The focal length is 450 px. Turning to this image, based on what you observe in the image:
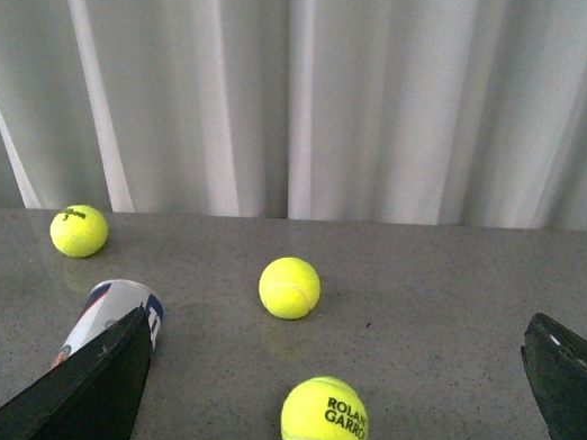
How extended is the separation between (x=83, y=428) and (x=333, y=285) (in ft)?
1.612

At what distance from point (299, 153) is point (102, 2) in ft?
1.021

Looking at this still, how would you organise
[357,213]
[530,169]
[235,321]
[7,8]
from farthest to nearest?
1. [357,213]
2. [530,169]
3. [7,8]
4. [235,321]

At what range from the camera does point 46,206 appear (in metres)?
0.704

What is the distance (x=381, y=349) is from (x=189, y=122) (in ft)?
1.350

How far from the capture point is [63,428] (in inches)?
2.72

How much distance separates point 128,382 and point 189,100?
58.8cm

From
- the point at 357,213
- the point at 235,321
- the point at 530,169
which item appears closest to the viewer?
the point at 235,321

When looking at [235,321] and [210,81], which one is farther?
[210,81]

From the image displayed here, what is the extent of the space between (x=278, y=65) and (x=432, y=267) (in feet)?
1.120

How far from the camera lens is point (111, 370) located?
8.2 centimetres

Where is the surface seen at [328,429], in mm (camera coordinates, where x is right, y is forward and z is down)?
(26, 321, 151)

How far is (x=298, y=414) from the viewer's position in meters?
0.332

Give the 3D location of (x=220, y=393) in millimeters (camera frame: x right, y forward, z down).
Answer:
(-67, 414, 161)

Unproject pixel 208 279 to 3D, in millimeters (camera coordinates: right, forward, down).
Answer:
(-107, 563, 75)

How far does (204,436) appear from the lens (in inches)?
14.78

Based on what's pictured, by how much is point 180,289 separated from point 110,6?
35.9 cm

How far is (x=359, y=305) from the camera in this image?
1.724ft

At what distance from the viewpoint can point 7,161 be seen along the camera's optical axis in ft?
2.280

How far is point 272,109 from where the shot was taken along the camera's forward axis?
643 millimetres

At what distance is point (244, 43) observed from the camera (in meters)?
0.570

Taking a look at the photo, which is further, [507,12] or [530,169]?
[530,169]

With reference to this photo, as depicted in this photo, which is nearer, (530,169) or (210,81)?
(210,81)
